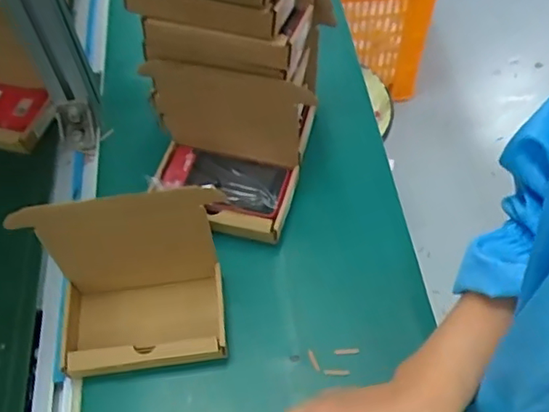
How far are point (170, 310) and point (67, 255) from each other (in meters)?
0.100

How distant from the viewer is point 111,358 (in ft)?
1.497

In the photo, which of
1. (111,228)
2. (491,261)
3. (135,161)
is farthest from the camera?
(135,161)

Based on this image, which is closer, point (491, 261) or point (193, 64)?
point (491, 261)

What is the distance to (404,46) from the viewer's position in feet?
5.742

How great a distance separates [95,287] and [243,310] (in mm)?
133

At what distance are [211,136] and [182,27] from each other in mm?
122

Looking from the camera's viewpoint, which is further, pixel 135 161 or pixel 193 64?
pixel 135 161

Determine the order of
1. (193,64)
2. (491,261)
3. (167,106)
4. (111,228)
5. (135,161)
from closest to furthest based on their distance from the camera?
1. (491,261)
2. (111,228)
3. (193,64)
4. (167,106)
5. (135,161)

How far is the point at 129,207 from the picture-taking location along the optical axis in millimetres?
428

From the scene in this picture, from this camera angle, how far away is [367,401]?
14.99 inches

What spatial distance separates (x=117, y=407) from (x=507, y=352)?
12.21 inches

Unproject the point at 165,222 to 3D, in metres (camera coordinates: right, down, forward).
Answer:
(-0.086, 0.013, 0.450)

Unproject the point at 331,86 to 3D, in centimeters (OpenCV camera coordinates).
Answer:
(5.9, -12.3, 58.6)

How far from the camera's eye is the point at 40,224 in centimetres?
42.7

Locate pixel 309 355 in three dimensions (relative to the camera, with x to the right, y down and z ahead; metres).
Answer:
(0.030, 0.125, 0.480)

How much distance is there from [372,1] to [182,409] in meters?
1.379

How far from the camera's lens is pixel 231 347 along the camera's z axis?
48.3cm

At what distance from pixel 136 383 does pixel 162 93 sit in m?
0.263

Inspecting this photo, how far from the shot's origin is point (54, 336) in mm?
493

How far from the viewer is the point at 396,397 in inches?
14.70

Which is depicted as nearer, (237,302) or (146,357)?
(146,357)

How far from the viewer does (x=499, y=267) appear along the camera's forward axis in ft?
1.193
